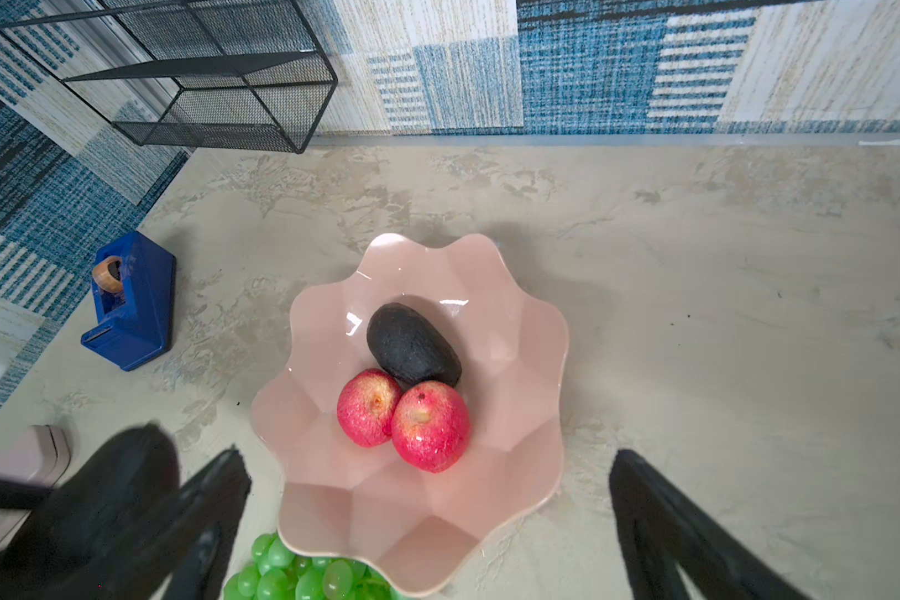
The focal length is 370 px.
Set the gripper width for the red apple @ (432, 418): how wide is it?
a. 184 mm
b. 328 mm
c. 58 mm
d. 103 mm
c.
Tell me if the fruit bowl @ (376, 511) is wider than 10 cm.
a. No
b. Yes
b.
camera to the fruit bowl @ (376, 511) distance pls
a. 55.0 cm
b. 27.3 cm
b.
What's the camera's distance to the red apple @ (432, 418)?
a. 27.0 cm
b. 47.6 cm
a.
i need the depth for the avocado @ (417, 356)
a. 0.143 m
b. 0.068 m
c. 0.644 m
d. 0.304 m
d.
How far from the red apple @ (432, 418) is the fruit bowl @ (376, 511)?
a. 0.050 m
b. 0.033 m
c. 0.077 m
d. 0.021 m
c.
